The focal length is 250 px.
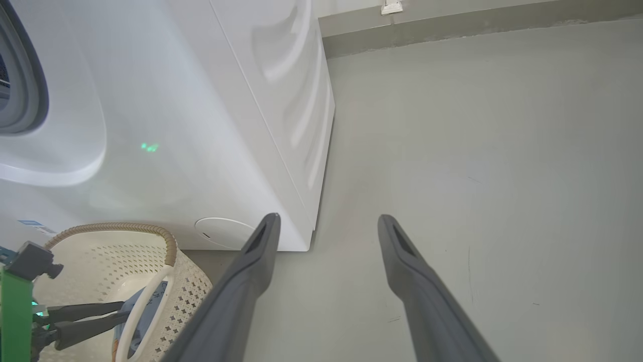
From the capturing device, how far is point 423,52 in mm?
722

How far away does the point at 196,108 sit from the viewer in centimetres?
18.7

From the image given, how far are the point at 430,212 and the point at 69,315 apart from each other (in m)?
0.480

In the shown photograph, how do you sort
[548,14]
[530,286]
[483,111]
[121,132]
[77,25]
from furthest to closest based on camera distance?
[548,14] → [483,111] → [530,286] → [121,132] → [77,25]

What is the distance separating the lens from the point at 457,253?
0.334m

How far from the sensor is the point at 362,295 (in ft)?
1.077

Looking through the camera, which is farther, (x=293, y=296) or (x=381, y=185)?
(x=381, y=185)

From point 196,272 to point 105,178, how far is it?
6.47 inches

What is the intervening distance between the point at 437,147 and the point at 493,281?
25.5 cm

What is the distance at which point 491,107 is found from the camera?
0.508 m

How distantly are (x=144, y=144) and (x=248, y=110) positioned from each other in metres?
0.105

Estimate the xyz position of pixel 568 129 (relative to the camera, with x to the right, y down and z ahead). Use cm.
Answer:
(43.9, -9.4, 42.2)

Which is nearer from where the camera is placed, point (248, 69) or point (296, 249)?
point (248, 69)

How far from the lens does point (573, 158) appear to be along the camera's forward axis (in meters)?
0.384

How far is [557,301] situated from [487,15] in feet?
2.462

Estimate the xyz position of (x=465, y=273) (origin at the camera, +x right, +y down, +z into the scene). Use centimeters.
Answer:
(18.5, 11.8, 31.5)

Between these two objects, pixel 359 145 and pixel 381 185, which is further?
pixel 359 145

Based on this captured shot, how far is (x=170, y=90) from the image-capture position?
177 millimetres

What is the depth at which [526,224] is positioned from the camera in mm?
336

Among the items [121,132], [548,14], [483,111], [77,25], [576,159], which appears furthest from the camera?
[548,14]

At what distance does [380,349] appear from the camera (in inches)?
11.17

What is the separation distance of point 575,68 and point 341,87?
0.545 m

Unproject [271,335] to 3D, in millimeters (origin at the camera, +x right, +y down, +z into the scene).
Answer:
(-69, 203, 323)
